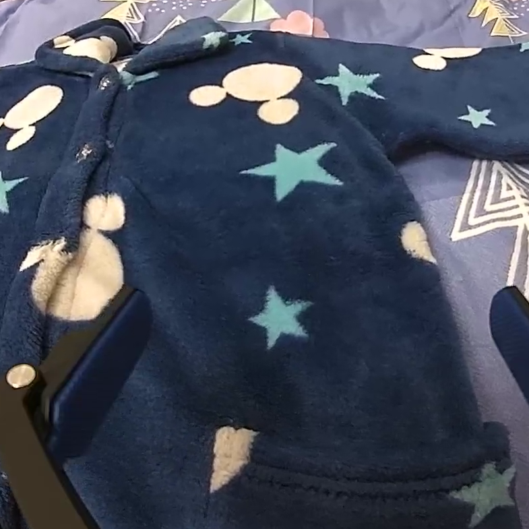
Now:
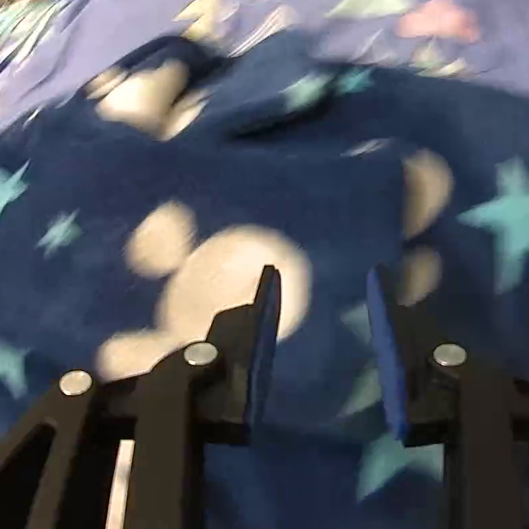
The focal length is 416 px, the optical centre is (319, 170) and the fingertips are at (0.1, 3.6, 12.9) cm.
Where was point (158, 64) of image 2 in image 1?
[101, 35]
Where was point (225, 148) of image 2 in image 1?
[148, 72]
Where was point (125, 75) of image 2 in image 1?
[75, 40]
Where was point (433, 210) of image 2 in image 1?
[293, 84]
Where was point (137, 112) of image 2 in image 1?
[95, 55]
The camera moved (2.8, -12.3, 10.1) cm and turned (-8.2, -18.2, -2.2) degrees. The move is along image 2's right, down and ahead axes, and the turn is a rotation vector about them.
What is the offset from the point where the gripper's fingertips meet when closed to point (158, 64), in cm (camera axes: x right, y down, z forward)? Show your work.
In image 1: (101, 35)
Lens distortion: too large to triangulate
Estimated depth ≈ 30.6 cm
Right of the camera ≈ -12.9 cm
Down from the camera ≈ -8.5 cm
Offset = (right, down, depth) - fingertips = (-12.9, -8.5, 30.6) - (0.1, 3.6, 12.9) = (-13.0, -12.1, 17.7) cm
If I closed now, would that point be between the fingertips? no
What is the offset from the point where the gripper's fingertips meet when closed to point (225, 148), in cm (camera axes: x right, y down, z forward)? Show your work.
In image 1: (148, 72)
Lens distortion: too large to triangulate
Estimated depth ≈ 22.5 cm
Right of the camera = (x - centre x) × depth / focal length = (225 - 319) × 22.5 / 416 = -5.1 cm
Down from the camera = (y - centre y) × depth / focal length = (148 - 170) × 22.5 / 416 = -1.2 cm
Offset = (right, down, depth) - fingertips = (-5.1, -1.2, 22.5) - (0.1, 3.6, 12.9) = (-5.2, -4.8, 9.6) cm
If I closed now, would that point be between the fingertips? no
